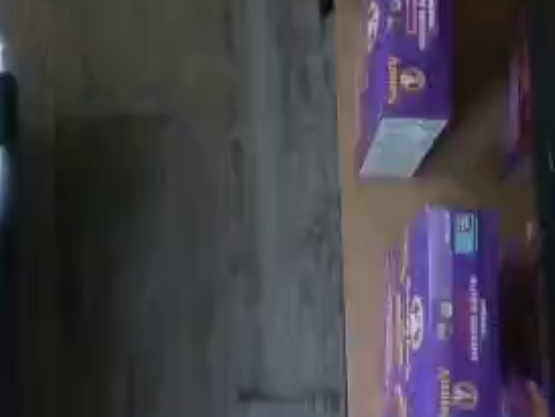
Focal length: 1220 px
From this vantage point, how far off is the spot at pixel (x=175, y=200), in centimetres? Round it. 103
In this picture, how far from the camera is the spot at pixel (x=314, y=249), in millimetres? 1022
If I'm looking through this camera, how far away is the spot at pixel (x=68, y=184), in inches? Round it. 41
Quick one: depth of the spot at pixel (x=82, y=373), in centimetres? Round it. 101
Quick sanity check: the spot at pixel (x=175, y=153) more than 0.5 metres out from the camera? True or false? true
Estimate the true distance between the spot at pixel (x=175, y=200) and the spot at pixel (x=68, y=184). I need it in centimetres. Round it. 9
